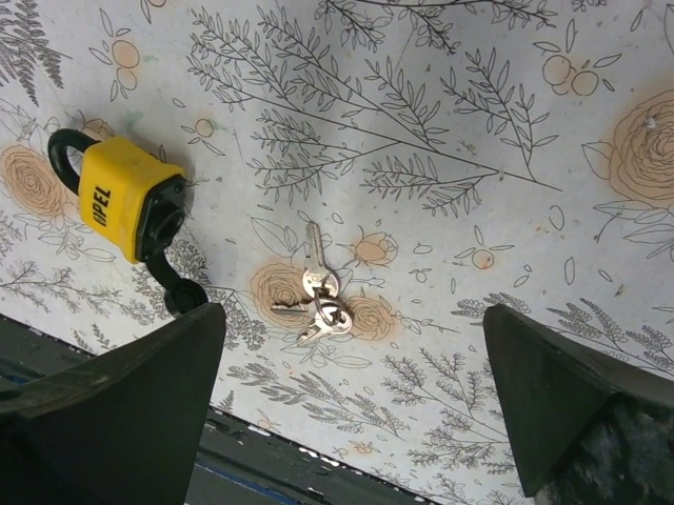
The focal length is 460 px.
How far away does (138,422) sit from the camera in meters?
0.093

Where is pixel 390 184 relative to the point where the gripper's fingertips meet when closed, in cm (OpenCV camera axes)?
(1.6, -4.8, 3.8)

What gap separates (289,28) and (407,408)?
0.192 meters

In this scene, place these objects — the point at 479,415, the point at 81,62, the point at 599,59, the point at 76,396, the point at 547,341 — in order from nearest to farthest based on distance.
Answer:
the point at 76,396, the point at 547,341, the point at 599,59, the point at 81,62, the point at 479,415

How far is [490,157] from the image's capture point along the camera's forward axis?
170 millimetres

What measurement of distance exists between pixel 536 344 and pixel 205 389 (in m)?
0.091

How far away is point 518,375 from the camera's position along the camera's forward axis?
0.382 feet

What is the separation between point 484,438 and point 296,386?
10.7cm

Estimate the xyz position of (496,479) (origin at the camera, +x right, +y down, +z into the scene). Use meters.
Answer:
(0.090, 0.128, 0.251)

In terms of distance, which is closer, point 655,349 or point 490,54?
point 490,54

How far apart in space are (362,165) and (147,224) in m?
0.096

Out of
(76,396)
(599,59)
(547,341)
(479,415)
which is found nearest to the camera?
(76,396)

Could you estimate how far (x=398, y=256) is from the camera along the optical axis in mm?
202

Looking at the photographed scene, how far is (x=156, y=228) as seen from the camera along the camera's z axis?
20.4cm

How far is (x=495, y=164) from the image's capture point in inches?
6.72

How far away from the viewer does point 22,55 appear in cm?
20.9

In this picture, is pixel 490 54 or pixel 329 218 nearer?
pixel 490 54

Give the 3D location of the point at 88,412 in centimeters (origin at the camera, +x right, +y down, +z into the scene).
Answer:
(-4.1, 2.7, 7.7)

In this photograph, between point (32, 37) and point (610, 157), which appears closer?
point (610, 157)

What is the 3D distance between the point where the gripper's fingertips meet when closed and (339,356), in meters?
0.098

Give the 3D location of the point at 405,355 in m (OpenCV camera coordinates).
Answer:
(0.035, 0.052, 0.227)

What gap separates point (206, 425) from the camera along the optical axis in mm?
304

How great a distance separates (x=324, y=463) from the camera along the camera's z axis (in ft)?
0.938

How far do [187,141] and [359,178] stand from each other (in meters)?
0.079

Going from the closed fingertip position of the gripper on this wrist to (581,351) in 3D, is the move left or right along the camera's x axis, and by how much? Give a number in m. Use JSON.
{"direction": "right", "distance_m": 0.048}

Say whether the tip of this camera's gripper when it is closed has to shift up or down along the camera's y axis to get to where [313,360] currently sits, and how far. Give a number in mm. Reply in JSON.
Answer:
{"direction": "down", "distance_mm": 39}

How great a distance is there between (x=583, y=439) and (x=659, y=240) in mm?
119
